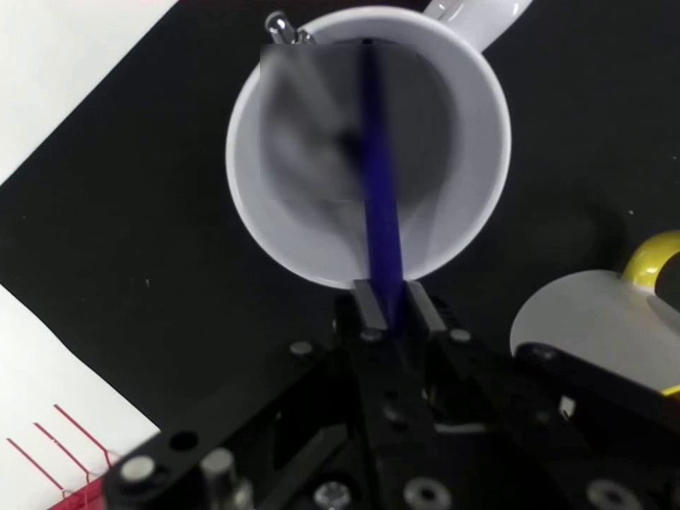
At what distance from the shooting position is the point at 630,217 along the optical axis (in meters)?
0.278

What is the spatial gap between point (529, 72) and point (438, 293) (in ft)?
0.396

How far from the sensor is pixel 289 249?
0.598 ft

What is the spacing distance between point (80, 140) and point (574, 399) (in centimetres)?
25.3

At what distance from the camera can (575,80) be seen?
0.824ft

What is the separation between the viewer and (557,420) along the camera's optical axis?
0.094m

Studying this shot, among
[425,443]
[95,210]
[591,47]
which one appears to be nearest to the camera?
[425,443]

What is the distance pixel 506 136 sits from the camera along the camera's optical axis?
0.152 m

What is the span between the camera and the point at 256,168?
19.7cm

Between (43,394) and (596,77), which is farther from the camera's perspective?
(43,394)

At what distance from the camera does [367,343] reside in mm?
124

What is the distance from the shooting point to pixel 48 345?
0.314 metres

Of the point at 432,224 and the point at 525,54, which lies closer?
the point at 432,224

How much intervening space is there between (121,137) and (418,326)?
0.196 meters

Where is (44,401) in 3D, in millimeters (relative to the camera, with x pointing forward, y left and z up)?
(332, 198, -99)

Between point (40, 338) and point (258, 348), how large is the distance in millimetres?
139

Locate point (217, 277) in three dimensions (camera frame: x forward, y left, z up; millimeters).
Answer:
(293, 70, -13)

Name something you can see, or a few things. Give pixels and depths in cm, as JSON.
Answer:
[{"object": "slim dark blue pen", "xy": [382, 234], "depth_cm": 17.5}, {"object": "dark-sided ceramic mug", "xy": [487, 141], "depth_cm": 16.6}, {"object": "cream-white ceramic mug", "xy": [590, 326], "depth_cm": 24.4}, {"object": "flat black mat", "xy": [144, 213], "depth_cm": 27.7}]
